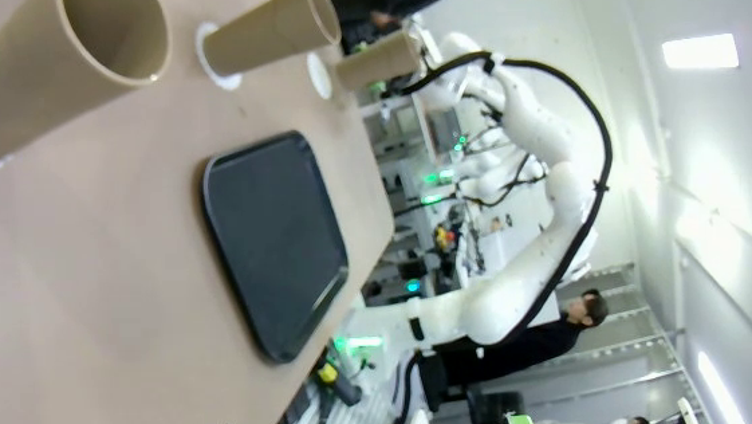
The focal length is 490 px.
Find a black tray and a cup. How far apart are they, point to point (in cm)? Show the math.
Black tray: pixel (267, 204), depth: about 65.0 cm
Cup: pixel (389, 58), depth: about 91.0 cm
Offset across the image: about 38.6 cm
Depth offset = 91.0 - 65.0 = 26.0 cm
Total distance = sqrt(offset across the image^2 + depth offset^2) = sqrt(38.6^2 + 26.0^2) = 46.5 cm
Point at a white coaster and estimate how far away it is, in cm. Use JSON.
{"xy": [228, 83], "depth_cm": 61.3}
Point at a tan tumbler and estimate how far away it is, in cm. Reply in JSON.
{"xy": [70, 40], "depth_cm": 18.1}
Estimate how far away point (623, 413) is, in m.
3.343
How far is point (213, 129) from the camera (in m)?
0.562
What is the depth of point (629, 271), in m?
4.623
